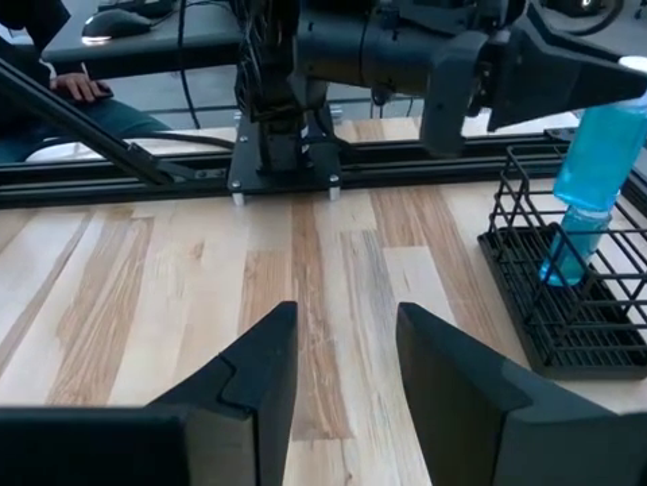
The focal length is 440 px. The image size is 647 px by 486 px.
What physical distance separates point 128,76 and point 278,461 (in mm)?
872

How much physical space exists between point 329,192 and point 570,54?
287 mm

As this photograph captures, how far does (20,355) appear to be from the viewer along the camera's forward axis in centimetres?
33.3

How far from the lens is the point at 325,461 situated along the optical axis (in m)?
0.27

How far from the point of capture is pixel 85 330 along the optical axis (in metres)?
0.35

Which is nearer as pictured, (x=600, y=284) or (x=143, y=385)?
(x=143, y=385)

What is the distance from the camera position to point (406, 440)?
27.9cm

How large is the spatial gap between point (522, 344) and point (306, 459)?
0.595ft

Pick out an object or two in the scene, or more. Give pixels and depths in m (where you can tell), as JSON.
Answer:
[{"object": "white cap", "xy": [644, 74], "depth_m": 0.233}, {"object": "small black wire basket", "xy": [588, 317]}]

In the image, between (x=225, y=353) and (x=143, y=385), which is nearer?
(x=225, y=353)

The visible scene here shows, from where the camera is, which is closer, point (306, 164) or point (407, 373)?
point (407, 373)

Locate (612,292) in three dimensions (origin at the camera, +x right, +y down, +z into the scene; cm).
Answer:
(23.4, 4.0, 35.8)

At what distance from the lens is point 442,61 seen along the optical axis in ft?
0.66

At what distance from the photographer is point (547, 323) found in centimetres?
33.3

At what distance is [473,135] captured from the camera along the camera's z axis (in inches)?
21.55

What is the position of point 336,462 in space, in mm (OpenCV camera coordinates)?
(8, 136, 269)

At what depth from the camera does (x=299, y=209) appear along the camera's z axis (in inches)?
18.68

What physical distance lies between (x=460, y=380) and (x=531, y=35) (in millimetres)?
228
